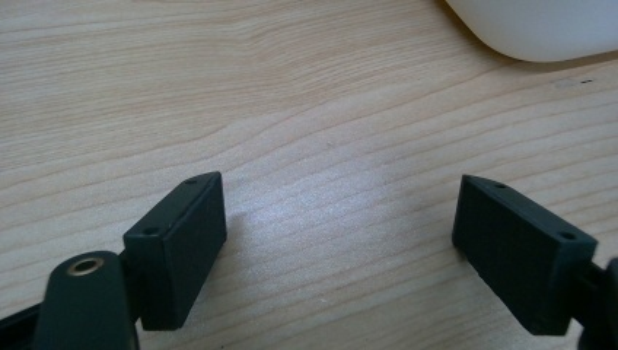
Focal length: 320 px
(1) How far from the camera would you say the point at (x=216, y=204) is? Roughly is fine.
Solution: Approx. 0.09 m
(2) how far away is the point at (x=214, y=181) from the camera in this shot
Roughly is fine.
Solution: Approx. 0.09 m
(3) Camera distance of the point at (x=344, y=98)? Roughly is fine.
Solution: Approx. 0.16 m
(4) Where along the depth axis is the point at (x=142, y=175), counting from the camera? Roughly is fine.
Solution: Approx. 0.14 m
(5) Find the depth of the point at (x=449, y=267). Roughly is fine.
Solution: Approx. 0.13 m
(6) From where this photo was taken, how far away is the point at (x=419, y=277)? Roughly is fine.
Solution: Approx. 0.13 m
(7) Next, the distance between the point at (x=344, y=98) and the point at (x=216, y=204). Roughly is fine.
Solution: Approx. 0.10 m
